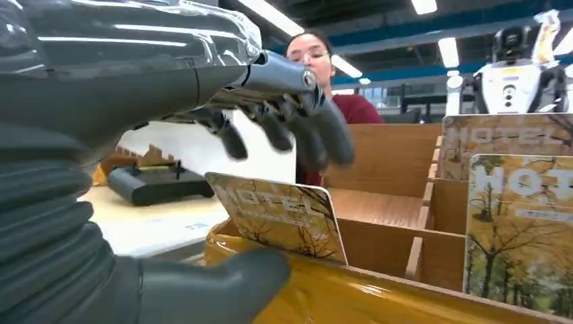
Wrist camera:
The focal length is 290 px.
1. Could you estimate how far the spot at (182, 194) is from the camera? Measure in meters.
~0.559 m
